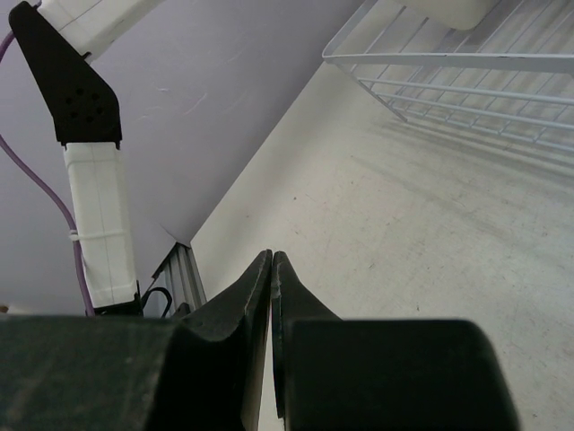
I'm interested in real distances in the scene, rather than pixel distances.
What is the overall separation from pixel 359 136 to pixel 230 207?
0.310 m

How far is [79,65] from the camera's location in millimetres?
337

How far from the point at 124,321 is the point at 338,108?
1.814 feet

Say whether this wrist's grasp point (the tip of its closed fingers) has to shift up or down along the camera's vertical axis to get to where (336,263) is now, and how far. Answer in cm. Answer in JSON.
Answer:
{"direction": "down", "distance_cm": 2.8}

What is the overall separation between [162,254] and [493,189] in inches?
26.24

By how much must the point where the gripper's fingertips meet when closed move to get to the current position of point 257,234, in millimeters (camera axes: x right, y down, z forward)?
(-38, 5, 383)

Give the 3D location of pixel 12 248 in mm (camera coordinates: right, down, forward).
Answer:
(-517, 52, 652)

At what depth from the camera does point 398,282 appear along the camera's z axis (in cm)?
29.7

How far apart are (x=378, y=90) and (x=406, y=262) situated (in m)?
0.283

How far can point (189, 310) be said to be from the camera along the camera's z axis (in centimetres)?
57.2

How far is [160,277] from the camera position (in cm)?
76.5

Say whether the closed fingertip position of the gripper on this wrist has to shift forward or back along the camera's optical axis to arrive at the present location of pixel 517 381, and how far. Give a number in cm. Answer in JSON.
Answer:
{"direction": "forward", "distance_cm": 5.0}

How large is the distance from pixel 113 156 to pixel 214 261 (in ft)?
0.869

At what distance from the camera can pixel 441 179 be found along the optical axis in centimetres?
31.9

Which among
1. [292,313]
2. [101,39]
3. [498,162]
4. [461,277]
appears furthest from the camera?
[101,39]

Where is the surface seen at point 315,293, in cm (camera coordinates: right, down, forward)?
(2.9, 7.6, 36.9)

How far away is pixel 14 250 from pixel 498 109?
79.8 centimetres

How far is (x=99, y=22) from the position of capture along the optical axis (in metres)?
0.347

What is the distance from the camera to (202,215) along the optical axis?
77.0 cm

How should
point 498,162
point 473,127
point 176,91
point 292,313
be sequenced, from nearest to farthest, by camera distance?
point 292,313 → point 498,162 → point 473,127 → point 176,91

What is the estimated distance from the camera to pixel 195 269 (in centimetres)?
64.7

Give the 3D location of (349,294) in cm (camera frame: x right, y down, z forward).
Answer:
(5.9, 6.9, 33.2)

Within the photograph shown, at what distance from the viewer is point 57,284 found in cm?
70.6

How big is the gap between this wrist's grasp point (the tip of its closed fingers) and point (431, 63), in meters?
0.171

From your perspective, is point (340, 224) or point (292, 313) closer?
point (292, 313)

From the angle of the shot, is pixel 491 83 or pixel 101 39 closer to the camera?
pixel 491 83

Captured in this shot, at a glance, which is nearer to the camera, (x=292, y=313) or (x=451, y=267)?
(x=292, y=313)
